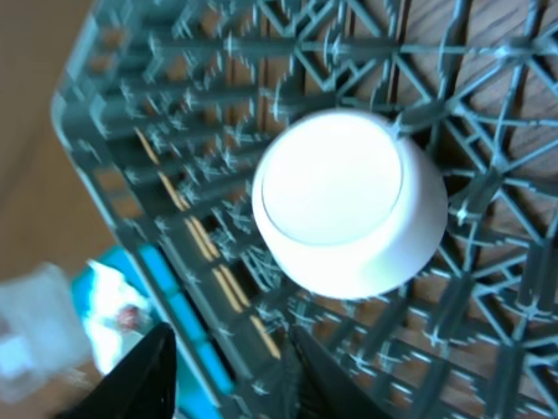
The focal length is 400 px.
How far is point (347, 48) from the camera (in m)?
0.252
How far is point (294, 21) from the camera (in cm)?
30.4
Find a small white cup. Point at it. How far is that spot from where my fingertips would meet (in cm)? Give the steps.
Where the fingertips would meet: at (226, 345), depth: about 9.5 cm
Small white cup: at (350, 200), depth: about 23.2 cm
Forward = object depth - fingertip depth = 23.2 - 9.5 = 13.7 cm
Right of the fingertips: about 7.1 cm
Down from the fingertips: about -3.3 cm
Total distance = sqrt(forward^2 + right^2 + down^2) = sqrt(13.7^2 + 7.1^2 + (-3.3)^2) = 15.8 cm
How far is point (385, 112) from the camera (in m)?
0.279
